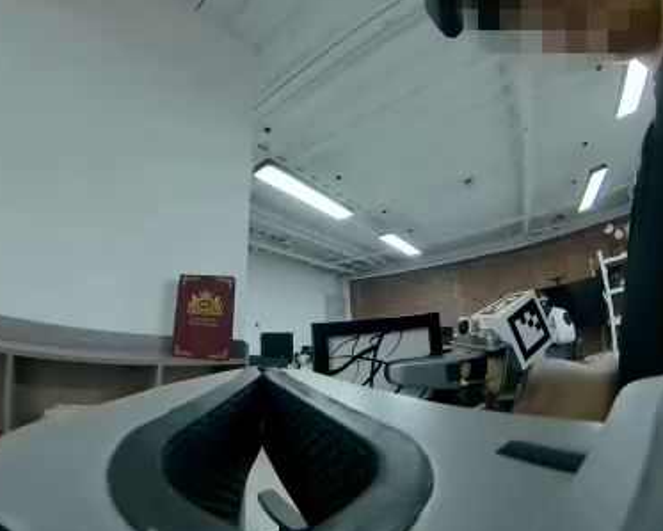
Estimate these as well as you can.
dist the surface at (256, 238) to the surface at (153, 382) (centimetres) ... 308.9
the surface at (464, 66) distance from viewpoint (centimetres) ... 153.1
the surface at (135, 263) distance from viewpoint (centimetres) ... 59.2
